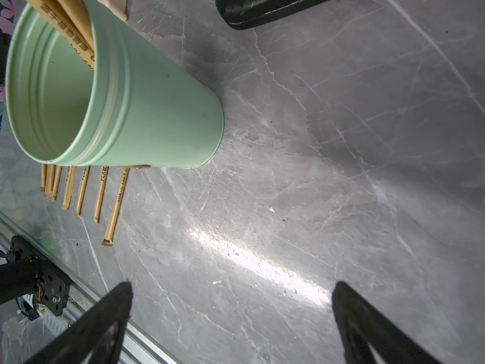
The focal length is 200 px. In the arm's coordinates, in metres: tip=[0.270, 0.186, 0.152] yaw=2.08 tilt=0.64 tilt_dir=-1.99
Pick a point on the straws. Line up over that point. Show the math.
Straws: pixel (100, 199)
Spot straight below the gripper: (279, 231)
Gap right in the image ≈ -0.290 m
Gap up in the image ≈ 0.021 m
Image right, in the arm's axes = (cos(yaw), sin(yaw)) = (cos(2.08), sin(2.08)) = (-0.487, 0.873)
Image up, in the arm's axes = (-sin(yaw), cos(yaw)) = (-0.873, -0.487)
Move = gap right × image right + gap up × image up = -0.290 × (-0.487, 0.873) + 0.021 × (-0.873, -0.487) = (0.123, -0.263) m
Goal = tip + move = (0.270, 0.186) + (0.123, -0.263) = (0.393, -0.077) m
Length of the move = √(0.123² + (-0.263)²) = 0.290 m
Already lined up (within 0.02 m)? 0.290 ≥ 0.02, so no
